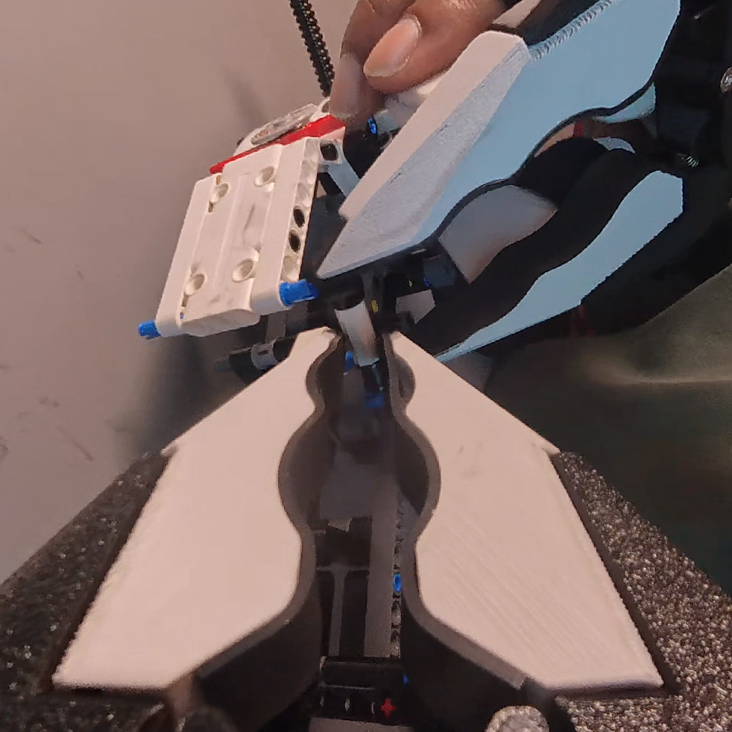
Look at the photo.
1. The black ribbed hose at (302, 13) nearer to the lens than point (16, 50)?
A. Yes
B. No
B
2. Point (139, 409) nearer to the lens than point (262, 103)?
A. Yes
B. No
A
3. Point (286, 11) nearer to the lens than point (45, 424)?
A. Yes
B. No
B
